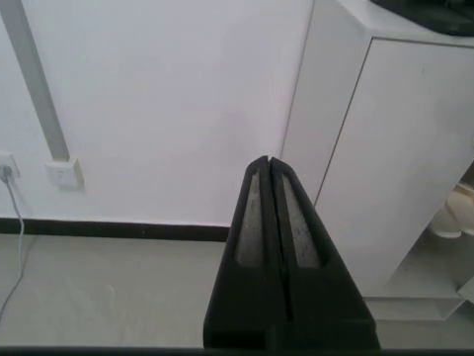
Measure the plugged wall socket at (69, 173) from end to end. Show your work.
Actual size ≈ 8.6 cm
Opposite edges: (49, 177), (80, 171)
Size in the image = √((80 - 49)² + (177 - 171)²) = 32 px
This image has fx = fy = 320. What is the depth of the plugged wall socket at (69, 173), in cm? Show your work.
Depth = focal length · actual size / size in the image = 320 · 8.6 / 32 = 86.0 cm
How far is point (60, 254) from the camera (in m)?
1.013
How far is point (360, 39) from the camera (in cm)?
43.9
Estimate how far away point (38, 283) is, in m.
0.944
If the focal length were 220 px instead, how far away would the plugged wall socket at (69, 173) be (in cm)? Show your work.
Depth = focal length · actual size / size in the image = 220 · 8.6 / 32 = 59.1 cm
